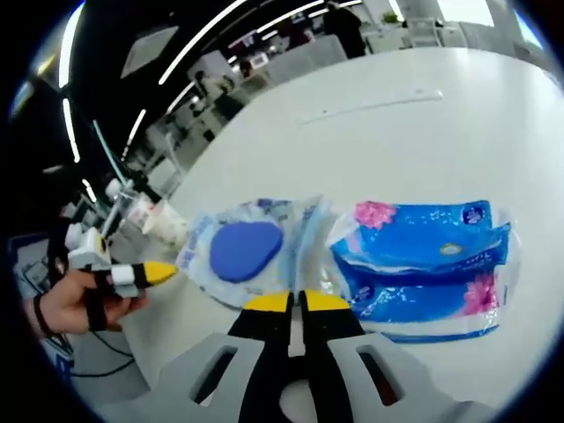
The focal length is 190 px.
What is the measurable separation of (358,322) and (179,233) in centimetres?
26.5

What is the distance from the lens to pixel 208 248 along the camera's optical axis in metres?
0.235

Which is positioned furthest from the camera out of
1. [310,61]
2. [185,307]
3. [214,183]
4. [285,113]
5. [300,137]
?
[310,61]

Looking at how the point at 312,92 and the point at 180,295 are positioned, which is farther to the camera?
the point at 312,92

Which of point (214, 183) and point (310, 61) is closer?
point (214, 183)

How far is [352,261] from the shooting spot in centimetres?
11.1

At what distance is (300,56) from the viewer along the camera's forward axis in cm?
74.2

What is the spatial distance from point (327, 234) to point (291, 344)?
0.092 metres

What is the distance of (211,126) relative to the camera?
3567mm

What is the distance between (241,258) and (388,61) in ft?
2.327

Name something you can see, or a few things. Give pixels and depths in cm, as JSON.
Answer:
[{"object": "wipes pack", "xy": [247, 251], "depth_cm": 18.8}]

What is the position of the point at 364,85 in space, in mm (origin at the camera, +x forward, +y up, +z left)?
(348, 286, -176)

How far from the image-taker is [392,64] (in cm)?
37.9

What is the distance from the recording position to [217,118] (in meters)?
3.437

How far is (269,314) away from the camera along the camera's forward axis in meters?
0.077

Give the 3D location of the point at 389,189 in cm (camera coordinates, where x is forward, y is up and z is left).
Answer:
(16.0, 1.6, -9.6)

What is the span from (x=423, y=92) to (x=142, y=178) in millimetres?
793

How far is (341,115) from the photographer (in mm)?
299
